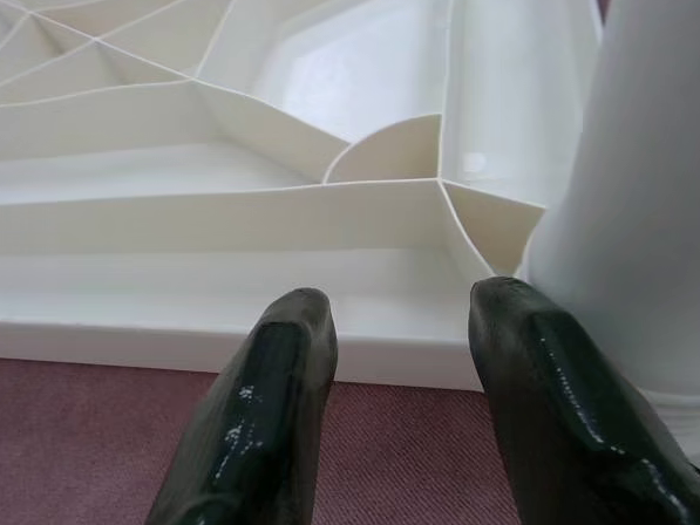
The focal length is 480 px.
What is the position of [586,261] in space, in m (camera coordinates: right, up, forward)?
(0.036, 0.000, 0.071)

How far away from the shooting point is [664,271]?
0.064 m

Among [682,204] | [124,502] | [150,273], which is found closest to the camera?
[682,204]

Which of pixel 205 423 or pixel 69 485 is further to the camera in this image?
pixel 69 485

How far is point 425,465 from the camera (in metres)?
0.122

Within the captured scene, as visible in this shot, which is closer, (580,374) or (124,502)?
(580,374)

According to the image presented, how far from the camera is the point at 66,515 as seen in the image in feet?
0.453

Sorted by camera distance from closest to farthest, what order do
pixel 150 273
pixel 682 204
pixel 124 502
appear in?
pixel 682 204
pixel 124 502
pixel 150 273

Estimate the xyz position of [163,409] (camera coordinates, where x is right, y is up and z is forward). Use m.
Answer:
(-0.058, -0.046, 0.151)

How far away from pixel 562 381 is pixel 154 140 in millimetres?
200

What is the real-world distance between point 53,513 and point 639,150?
0.168 m

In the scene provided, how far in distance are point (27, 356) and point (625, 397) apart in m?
0.181

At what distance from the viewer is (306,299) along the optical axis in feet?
0.294

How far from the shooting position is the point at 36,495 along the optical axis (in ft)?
0.471

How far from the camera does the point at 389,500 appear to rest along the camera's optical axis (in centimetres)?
11.9

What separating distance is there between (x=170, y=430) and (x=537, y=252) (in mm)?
120

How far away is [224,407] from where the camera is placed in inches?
2.41

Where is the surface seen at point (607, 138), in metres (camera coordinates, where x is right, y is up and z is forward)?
(0.035, 0.017, 0.063)

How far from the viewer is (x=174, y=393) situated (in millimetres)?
154

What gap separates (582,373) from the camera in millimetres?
63

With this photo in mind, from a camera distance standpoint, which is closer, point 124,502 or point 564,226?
point 564,226

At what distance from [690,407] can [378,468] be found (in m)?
0.073
